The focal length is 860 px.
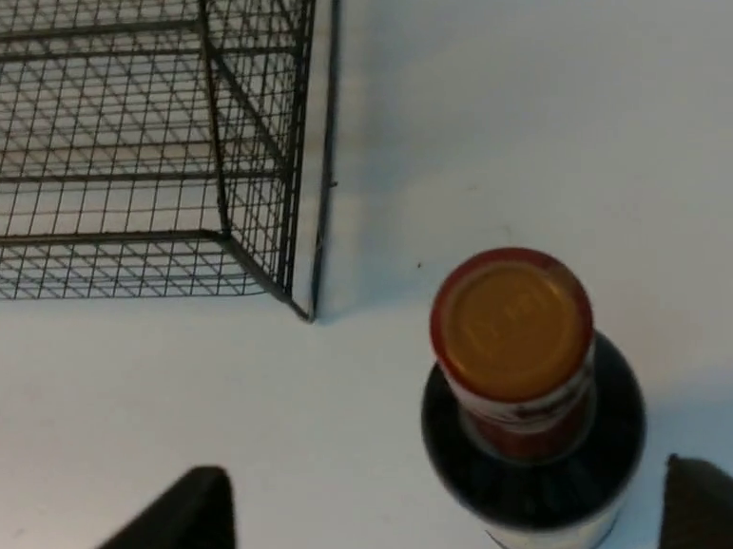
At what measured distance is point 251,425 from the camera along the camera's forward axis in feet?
1.461

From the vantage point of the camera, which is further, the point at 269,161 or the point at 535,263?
the point at 269,161

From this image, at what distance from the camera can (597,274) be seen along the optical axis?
439mm

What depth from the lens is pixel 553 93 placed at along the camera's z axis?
1.576ft

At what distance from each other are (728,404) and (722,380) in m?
0.012

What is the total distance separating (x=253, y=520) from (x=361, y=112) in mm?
234

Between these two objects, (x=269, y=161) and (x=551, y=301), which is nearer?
(x=551, y=301)

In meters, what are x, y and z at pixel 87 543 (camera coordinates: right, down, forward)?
(-0.140, 0.136, 0.438)

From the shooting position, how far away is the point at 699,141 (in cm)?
45.3

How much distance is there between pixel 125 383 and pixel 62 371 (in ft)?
0.121

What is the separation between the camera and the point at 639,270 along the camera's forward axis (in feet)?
1.428

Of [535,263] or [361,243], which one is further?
[361,243]

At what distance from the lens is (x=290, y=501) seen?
1.402ft

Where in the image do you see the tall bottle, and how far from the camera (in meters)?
(511,325), 0.175 meters

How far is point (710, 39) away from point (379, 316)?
23.8cm

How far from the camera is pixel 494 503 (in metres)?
0.243

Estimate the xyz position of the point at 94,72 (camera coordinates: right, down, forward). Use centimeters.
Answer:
(-16.3, -12.1, 52.9)

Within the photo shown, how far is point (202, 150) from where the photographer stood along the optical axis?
50.4 centimetres
